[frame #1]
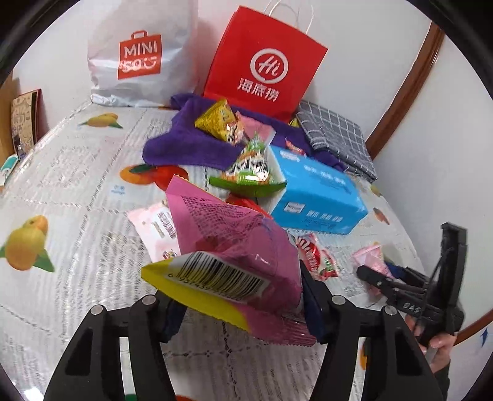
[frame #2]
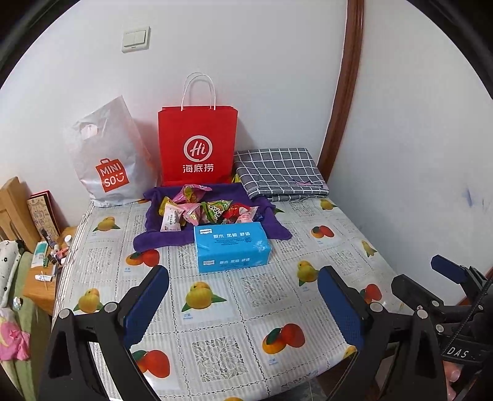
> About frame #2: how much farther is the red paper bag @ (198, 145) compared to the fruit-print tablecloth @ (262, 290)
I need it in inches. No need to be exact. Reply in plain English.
The gap is 6 in.
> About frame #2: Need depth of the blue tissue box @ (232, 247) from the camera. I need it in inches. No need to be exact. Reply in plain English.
The depth is 15 in.
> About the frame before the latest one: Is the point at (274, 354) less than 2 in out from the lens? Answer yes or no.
no
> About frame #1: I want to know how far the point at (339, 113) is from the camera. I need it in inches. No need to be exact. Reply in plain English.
Approximately 22 in.
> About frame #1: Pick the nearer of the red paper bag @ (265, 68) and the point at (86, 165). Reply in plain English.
The point at (86, 165) is the nearer one.
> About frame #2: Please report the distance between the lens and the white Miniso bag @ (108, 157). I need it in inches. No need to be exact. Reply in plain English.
It's about 16 in away.
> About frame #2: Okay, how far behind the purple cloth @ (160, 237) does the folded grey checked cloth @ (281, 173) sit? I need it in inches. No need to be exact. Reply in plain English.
That's about 11 in.
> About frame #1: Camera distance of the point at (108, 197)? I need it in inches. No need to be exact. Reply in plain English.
The depth is 6 in.
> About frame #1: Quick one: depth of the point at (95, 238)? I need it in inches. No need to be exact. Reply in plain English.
The depth is 5 in.
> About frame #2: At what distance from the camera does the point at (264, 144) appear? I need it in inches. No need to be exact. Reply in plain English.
Close to 28 in.
